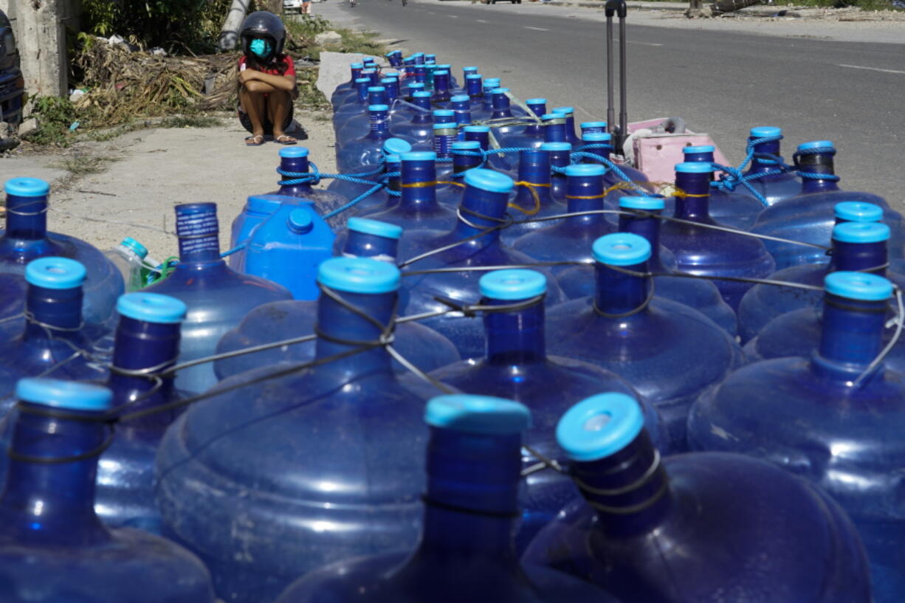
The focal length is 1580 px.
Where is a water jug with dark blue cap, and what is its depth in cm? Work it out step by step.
Pixel: (531, 383)
Edges: (504, 271), (559, 511)
Size in pixels = sqrt((559 - 504)**2 + (511 - 271)**2) = 246 px
Physical size ~ 25.7 cm
Depth = focal length * physical size / size in pixels = 1580 * 25.7 / 246 = 165.1 cm
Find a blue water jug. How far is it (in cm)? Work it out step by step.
Pixel: (300, 451)
Edges: (216, 590), (398, 271)
Size in pixels = sqrt((398 - 216)**2 + (590 - 271)**2) = 367 px
Physical size ~ 34.6 cm
Depth = focal length * physical size / size in pixels = 1580 * 34.6 / 367 = 149.0 cm
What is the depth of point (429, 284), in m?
2.112
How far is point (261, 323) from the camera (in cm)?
190.9
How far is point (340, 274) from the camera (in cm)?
146.6
